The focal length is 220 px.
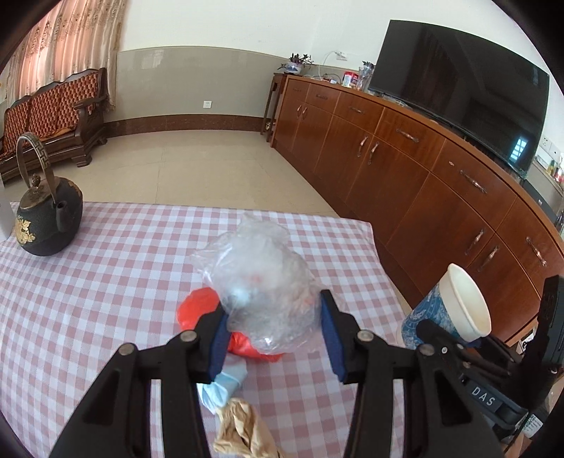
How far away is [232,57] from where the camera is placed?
1.603 m

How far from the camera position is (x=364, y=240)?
38.7cm

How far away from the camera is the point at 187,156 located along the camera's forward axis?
1548 millimetres

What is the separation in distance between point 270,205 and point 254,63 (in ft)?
5.760

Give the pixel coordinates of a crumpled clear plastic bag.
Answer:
[261,282]

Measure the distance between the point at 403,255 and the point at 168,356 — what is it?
1064 mm

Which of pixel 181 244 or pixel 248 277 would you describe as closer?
pixel 248 277

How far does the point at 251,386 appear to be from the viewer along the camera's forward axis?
17.5 centimetres

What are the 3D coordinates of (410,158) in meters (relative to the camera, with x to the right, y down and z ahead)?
(0.610, -0.368, 0.784)

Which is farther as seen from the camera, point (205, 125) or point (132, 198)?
point (205, 125)

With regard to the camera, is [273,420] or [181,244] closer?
[273,420]

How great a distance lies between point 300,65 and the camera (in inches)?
65.58

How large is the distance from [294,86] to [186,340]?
197.0 centimetres

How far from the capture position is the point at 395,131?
81.9cm

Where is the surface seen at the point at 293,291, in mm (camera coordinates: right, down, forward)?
(9, 27, 109)

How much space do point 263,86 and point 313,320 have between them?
2552 mm

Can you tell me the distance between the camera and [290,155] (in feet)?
5.672

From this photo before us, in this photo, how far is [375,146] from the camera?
0.951 meters
